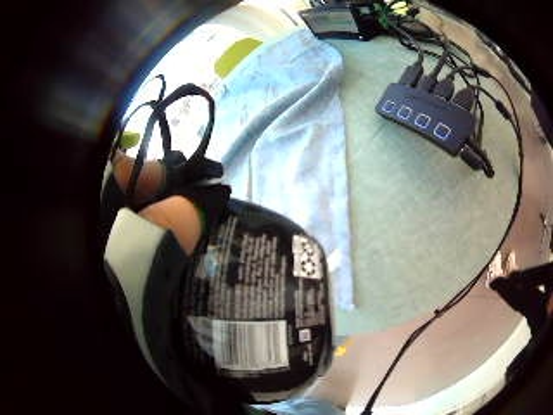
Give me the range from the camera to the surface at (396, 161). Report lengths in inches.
~4.7 inches
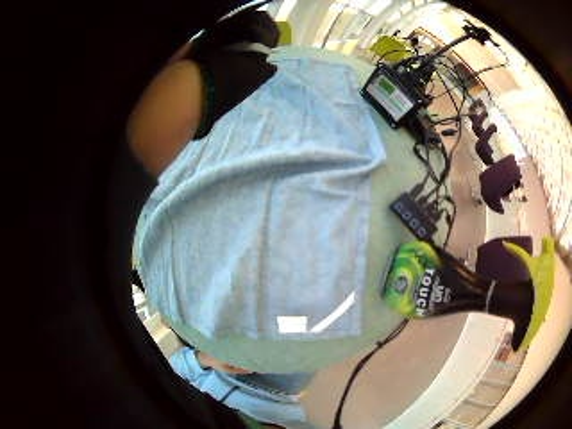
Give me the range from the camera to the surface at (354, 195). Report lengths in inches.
~8.4 inches
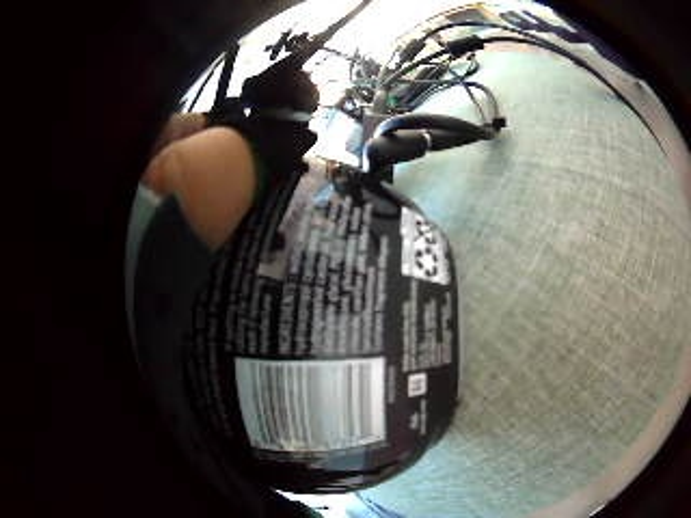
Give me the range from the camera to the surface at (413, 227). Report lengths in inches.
~2.5 inches
